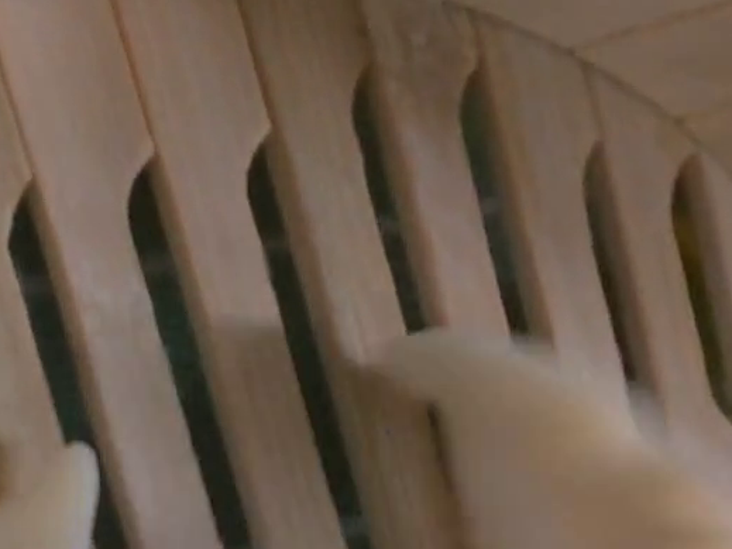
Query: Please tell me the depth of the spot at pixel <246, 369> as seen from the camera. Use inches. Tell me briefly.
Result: The spot at pixel <246, 369> appears at a camera distance of 5.6in.
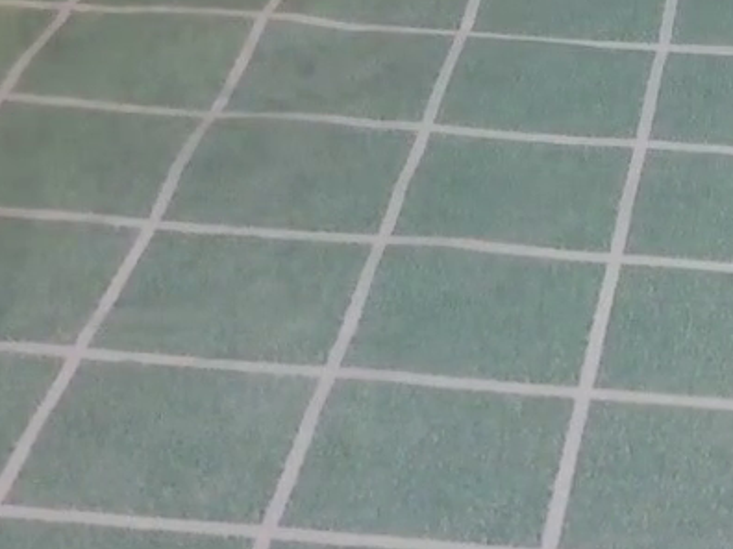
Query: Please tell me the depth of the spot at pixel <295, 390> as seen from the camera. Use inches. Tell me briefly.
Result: The spot at pixel <295, 390> appears at a camera distance of 12.6in.
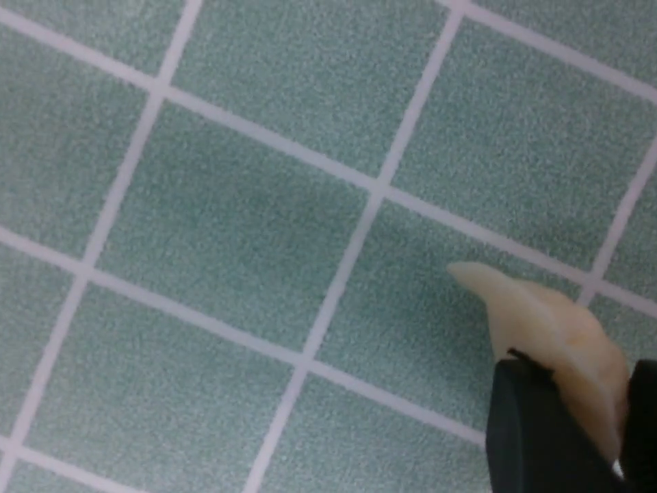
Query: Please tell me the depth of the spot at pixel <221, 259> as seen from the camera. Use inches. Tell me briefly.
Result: The spot at pixel <221, 259> appears at a camera distance of 5.0in.
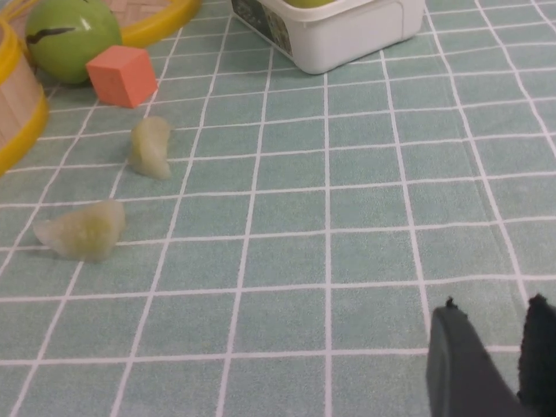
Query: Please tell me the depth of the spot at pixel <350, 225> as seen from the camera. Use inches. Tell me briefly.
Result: The spot at pixel <350, 225> appears at a camera distance of 12.1in.
